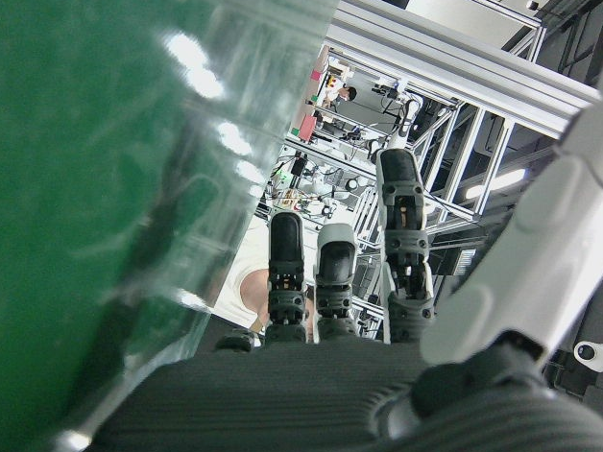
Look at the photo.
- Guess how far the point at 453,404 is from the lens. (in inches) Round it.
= 3
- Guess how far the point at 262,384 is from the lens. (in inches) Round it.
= 5
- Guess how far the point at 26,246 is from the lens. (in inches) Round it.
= 3
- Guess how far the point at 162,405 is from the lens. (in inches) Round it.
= 5
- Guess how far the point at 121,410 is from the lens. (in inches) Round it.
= 5
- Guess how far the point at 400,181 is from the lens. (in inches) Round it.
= 8
